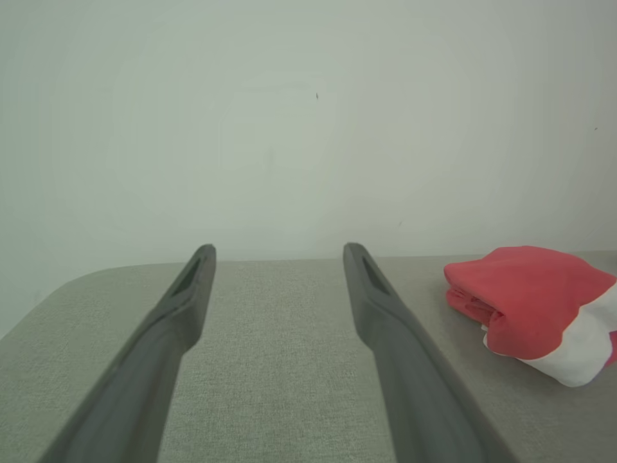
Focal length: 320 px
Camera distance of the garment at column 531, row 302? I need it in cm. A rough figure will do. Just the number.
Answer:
26
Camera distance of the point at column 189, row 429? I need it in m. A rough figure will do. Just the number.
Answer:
0.22
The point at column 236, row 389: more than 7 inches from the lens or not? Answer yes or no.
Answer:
Yes.
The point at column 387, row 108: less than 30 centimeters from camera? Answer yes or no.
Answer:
No.
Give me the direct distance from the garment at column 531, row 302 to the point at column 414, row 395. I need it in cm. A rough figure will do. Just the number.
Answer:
25
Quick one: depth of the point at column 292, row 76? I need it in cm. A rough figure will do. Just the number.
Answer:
55
